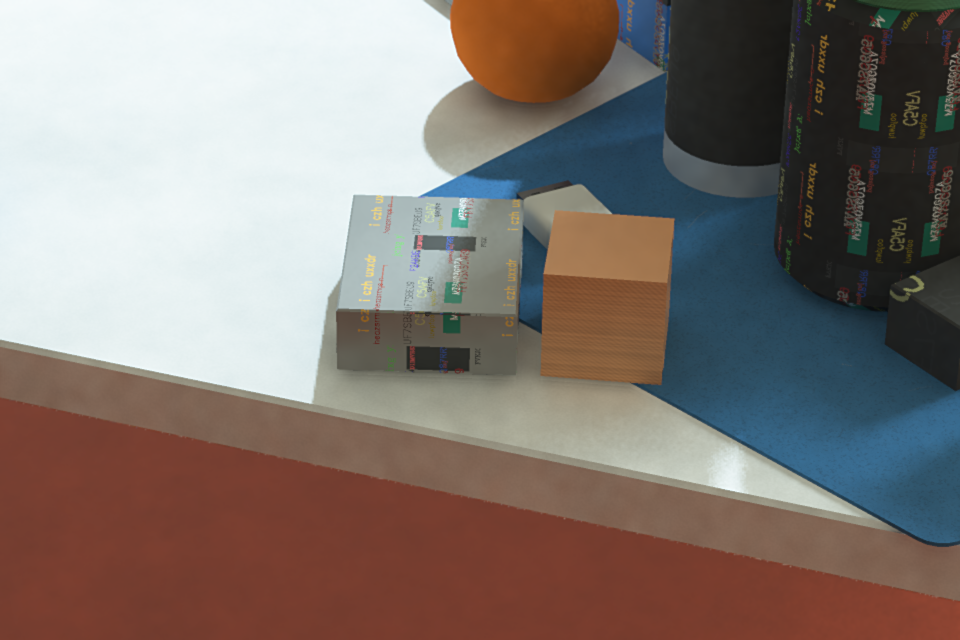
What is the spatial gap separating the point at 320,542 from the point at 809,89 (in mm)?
1001

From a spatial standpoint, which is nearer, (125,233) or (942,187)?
(942,187)

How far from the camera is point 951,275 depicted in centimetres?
113.2

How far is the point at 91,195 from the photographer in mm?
1232

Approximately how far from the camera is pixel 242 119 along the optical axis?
4.221ft

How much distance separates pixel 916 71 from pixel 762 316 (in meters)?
0.121

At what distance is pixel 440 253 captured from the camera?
3.746ft

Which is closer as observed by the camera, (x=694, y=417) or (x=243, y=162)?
(x=694, y=417)

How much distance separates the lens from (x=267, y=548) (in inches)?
81.07

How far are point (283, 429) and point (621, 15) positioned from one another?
1.051ft

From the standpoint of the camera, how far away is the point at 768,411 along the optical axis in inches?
43.50

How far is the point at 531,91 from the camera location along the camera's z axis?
1276mm

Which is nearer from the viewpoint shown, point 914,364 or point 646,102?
point 914,364

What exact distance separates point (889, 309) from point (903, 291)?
0.041 feet

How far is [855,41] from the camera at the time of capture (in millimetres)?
1097

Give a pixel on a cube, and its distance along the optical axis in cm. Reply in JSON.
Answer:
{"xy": [606, 297], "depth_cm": 110.0}

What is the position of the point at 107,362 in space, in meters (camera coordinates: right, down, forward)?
(-0.142, 0.016, 1.130)

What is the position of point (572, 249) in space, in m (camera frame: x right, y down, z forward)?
(0.035, -0.026, 1.112)
